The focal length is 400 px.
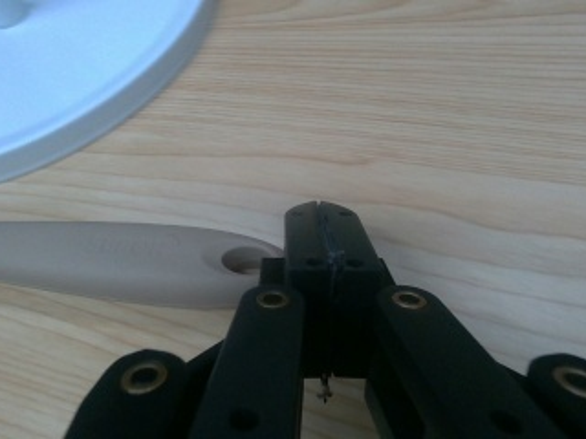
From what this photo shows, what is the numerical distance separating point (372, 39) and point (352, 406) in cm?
14.5

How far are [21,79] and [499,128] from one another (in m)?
0.20

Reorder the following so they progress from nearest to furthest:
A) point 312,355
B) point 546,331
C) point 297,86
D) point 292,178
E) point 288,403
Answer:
1. point 288,403
2. point 312,355
3. point 546,331
4. point 292,178
5. point 297,86

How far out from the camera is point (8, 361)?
114 mm

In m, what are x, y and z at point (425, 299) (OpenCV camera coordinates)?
(0.024, 0.014, 0.073)

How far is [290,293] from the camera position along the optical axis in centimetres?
7.3

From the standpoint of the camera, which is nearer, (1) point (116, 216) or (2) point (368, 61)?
(1) point (116, 216)

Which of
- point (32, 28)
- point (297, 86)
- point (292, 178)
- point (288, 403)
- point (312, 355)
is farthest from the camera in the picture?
point (32, 28)

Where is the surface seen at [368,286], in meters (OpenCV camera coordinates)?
(0.014, 0.012, 0.075)

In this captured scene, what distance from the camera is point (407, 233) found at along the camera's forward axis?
121 mm

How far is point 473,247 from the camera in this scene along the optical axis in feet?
0.38

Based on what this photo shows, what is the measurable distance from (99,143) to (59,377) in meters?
0.09

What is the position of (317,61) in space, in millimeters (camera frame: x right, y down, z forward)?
(10, -66, 166)

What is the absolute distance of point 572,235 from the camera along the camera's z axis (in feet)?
0.38

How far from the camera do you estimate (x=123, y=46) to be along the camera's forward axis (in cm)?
17.1

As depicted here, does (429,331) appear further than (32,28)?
No

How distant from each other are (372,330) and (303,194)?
65 millimetres

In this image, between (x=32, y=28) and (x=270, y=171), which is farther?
(x=32, y=28)

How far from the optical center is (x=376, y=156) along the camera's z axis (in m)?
0.14

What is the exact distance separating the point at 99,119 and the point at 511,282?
0.507 ft

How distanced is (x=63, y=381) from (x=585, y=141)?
0.17 m

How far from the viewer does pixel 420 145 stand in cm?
13.7

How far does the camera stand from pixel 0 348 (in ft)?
0.38
